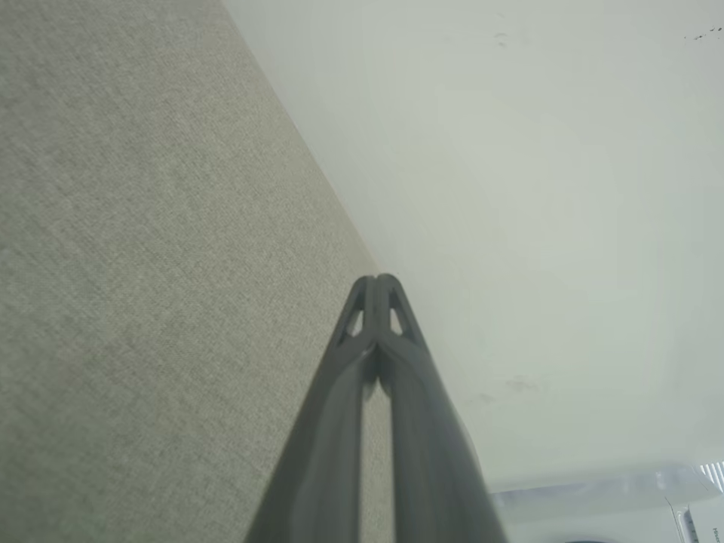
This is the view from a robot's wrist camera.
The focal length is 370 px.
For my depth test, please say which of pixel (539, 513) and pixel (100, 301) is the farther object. Pixel (539, 513).
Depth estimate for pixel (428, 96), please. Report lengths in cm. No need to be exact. 52 cm.
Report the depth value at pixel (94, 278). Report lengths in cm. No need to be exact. 16 cm.
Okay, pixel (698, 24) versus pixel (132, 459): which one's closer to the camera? Pixel (132, 459).
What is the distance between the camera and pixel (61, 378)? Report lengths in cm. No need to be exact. 14 cm.
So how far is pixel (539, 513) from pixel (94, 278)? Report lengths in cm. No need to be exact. 137 cm.
